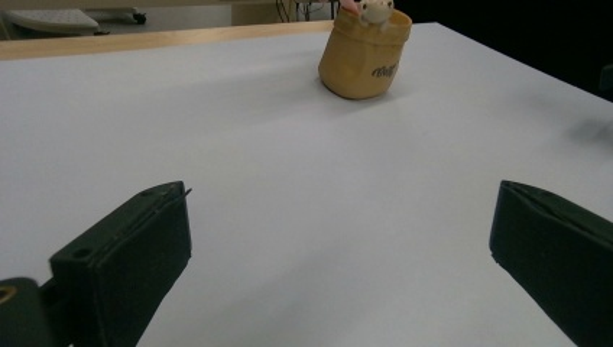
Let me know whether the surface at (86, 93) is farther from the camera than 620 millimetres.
No
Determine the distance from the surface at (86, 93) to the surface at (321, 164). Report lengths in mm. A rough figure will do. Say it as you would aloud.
Two hundred eight millimetres
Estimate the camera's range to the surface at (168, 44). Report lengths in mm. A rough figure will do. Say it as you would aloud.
Three hundred fifty-nine millimetres
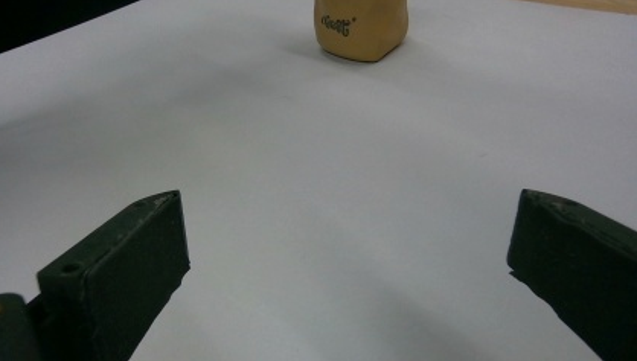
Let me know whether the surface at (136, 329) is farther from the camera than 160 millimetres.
No
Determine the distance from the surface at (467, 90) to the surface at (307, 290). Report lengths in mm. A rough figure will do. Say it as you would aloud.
One hundred eighty-five millimetres
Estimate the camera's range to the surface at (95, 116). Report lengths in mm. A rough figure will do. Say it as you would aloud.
Three hundred four millimetres
